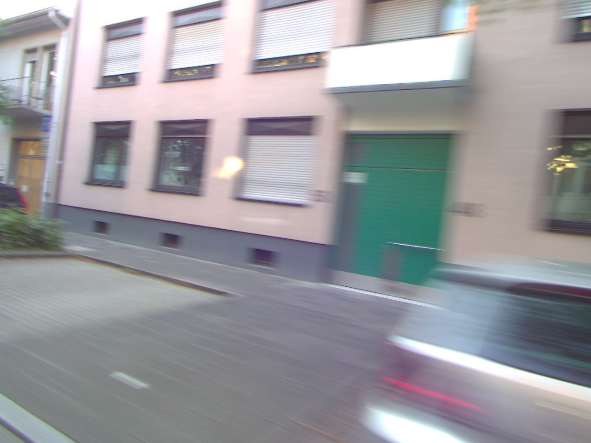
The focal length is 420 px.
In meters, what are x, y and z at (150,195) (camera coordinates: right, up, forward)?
(-4.14, 0.72, 12.19)

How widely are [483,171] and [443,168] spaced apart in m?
0.85

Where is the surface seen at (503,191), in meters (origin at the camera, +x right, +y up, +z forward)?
(3.59, 0.51, 7.29)

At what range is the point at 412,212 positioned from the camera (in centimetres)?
846

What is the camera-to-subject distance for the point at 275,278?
9.36 m

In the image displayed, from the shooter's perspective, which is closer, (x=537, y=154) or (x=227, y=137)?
(x=537, y=154)

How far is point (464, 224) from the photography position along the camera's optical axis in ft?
24.9

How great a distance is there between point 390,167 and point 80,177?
1050 cm

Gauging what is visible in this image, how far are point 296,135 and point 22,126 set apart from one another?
12.5 metres

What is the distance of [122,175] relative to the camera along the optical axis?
13.3m

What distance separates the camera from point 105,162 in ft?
47.4

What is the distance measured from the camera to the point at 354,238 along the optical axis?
9079 mm

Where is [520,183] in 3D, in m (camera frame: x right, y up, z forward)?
(3.83, 0.62, 7.16)

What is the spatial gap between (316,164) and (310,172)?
1.03 ft

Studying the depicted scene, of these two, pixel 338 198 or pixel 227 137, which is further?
pixel 227 137

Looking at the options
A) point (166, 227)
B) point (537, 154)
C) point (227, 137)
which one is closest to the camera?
point (537, 154)

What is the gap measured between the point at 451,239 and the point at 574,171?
2.33 meters

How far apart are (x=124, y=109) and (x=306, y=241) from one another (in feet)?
24.8

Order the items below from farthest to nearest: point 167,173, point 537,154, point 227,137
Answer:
point 167,173 → point 227,137 → point 537,154

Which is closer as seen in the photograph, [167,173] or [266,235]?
[266,235]

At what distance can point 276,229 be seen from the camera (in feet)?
32.1

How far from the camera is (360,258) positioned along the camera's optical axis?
8978mm

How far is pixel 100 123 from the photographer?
13859 mm
